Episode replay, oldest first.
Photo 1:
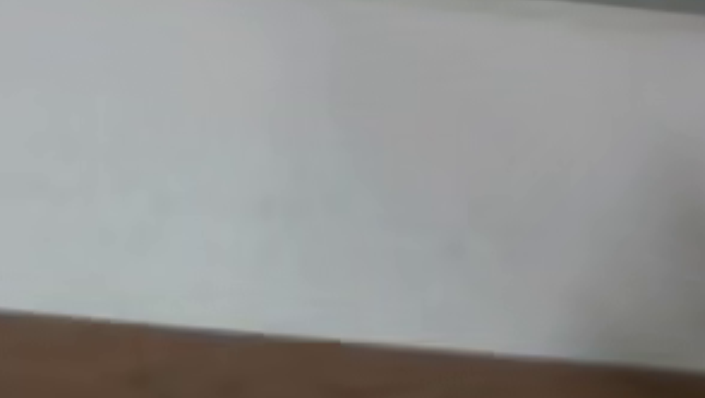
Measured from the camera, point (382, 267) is 819 millimeters away.
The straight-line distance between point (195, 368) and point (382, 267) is 218 millimeters.
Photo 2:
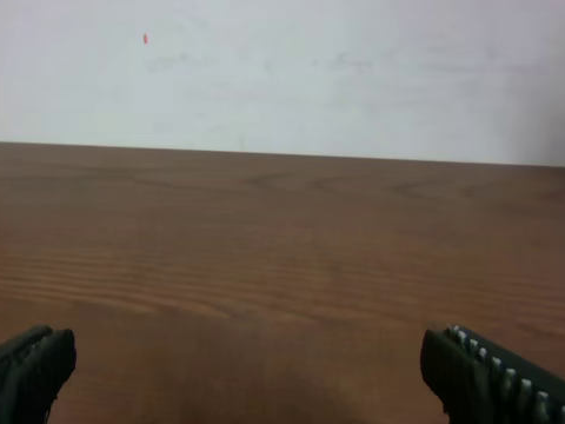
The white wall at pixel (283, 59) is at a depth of 554 millimeters.
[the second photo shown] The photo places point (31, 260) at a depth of 368 millimeters.
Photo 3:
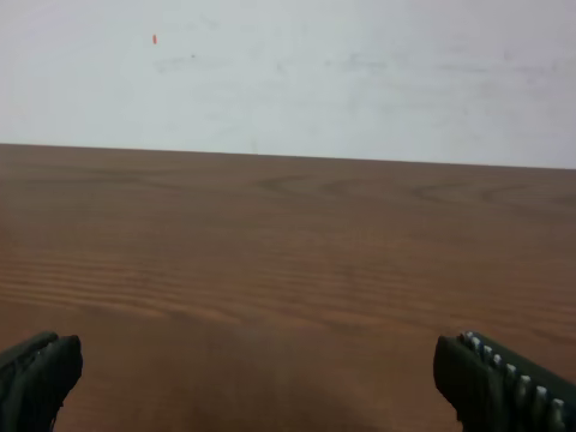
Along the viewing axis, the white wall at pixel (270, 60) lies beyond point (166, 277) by 187 millimeters.
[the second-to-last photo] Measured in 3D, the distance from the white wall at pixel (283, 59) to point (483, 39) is 273 millimeters.
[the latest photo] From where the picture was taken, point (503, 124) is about 597 millimeters away.
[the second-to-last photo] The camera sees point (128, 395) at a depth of 258 millimeters.
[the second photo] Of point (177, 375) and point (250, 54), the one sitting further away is point (250, 54).
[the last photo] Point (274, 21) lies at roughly 528 millimeters from the camera.
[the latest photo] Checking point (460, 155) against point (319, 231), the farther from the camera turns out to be point (460, 155).
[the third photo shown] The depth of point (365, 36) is 537 millimeters.
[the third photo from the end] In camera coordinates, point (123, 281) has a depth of 779 millimeters.
